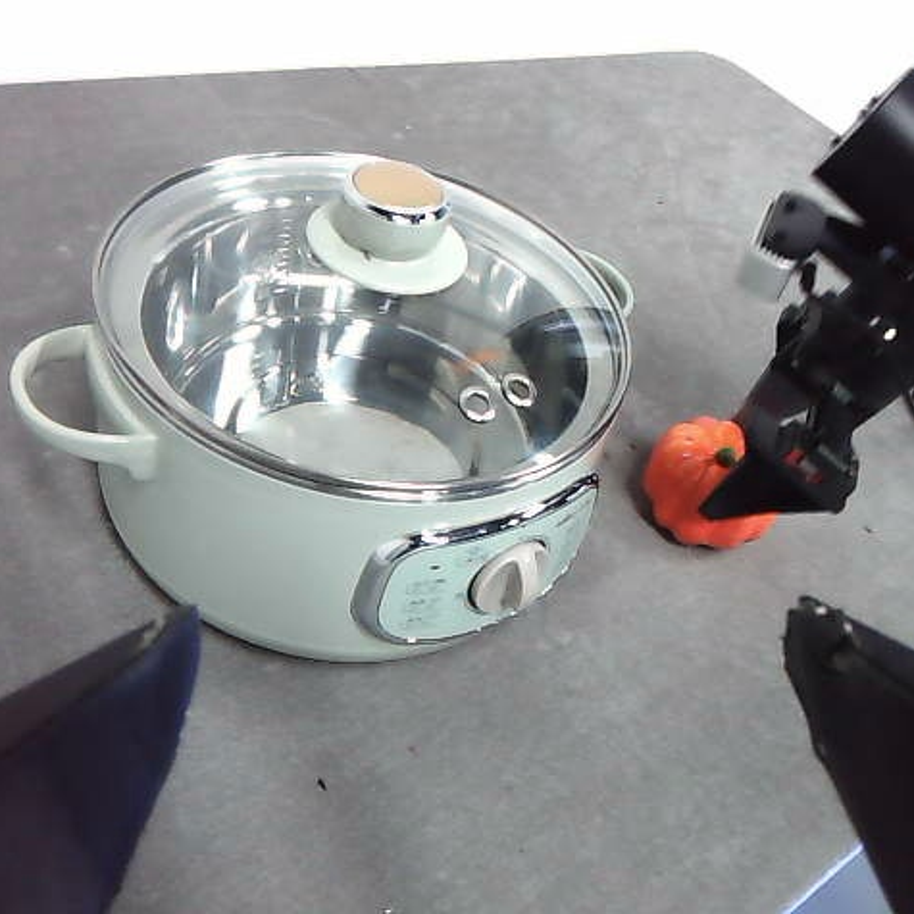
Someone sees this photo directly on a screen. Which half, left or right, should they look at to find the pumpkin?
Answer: right
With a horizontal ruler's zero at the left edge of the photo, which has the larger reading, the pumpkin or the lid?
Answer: the pumpkin
